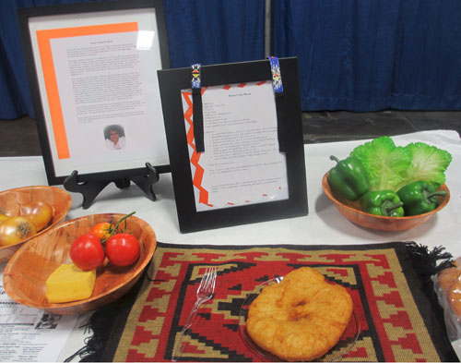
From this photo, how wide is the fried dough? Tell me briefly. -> 6.6 in, roughly.
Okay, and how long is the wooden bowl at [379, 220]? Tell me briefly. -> 8.7 in end to end.
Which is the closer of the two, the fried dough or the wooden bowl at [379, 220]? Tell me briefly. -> The fried dough, it seems.
